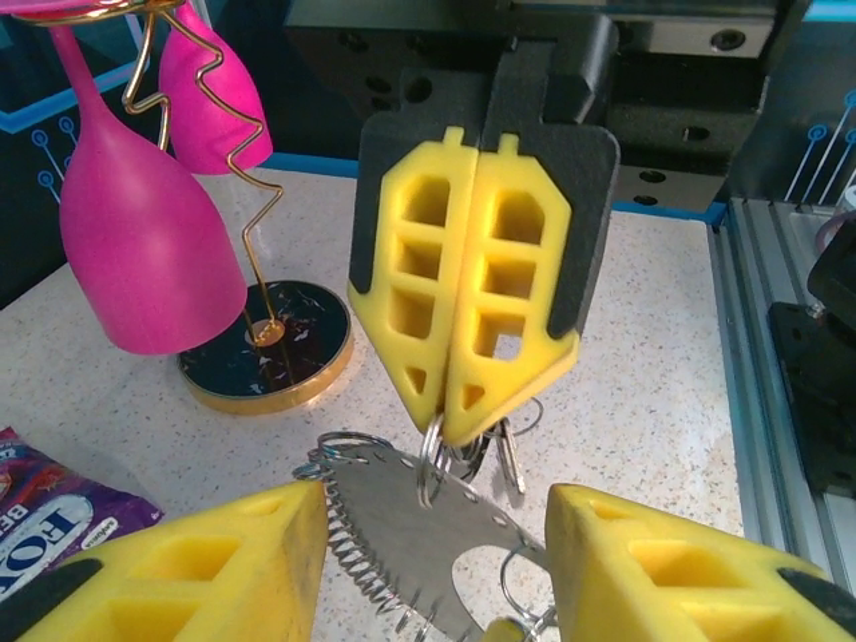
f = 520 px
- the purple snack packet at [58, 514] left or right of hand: left
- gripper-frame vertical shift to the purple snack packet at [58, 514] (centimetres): down 19.4
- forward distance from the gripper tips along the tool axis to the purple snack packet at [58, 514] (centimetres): 17.1
